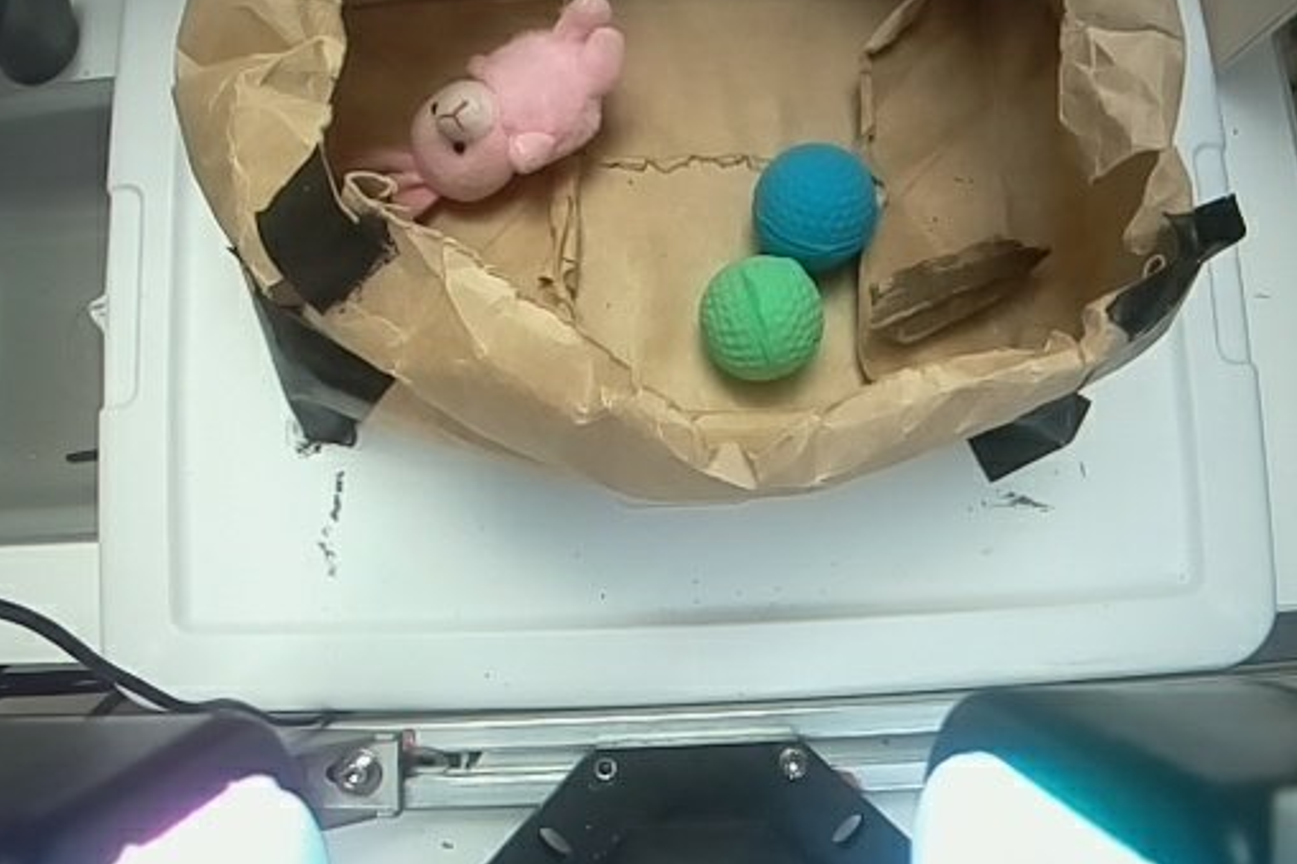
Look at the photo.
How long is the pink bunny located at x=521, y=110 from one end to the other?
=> 88 mm.
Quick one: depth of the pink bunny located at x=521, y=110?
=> 267 mm.
